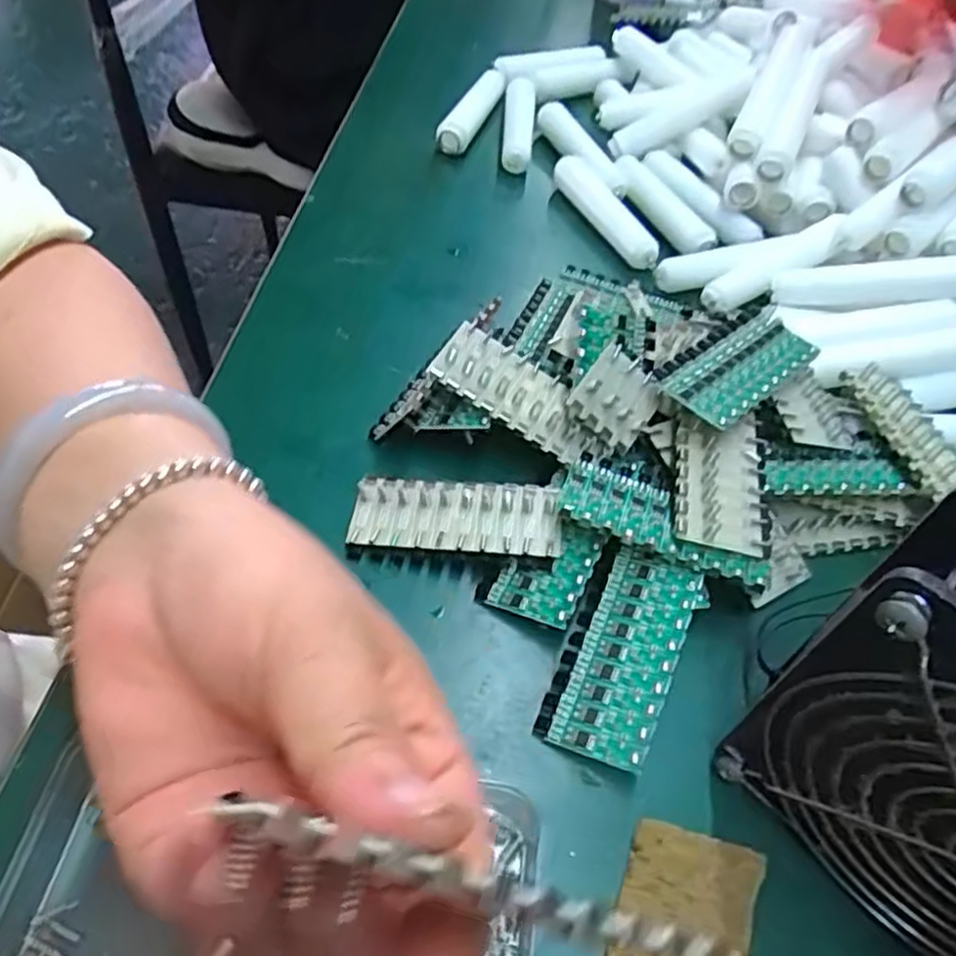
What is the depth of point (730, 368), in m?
0.293
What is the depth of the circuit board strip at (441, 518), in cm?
28.5
